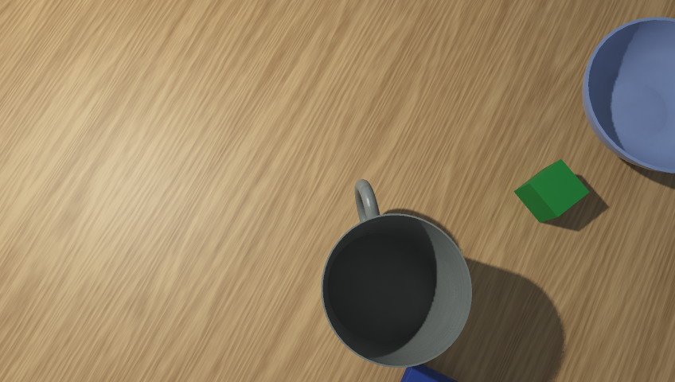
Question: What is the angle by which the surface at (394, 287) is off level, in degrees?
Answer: 0

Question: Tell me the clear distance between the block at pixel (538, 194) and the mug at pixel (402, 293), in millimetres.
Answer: 106

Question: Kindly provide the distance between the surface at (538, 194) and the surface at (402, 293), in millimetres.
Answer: 146

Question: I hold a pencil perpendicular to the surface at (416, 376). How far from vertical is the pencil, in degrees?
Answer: 0

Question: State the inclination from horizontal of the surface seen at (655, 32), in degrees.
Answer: 65

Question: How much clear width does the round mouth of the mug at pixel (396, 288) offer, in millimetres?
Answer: 96

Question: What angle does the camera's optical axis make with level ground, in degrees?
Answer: 79

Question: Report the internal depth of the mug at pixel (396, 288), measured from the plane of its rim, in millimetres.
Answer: 113

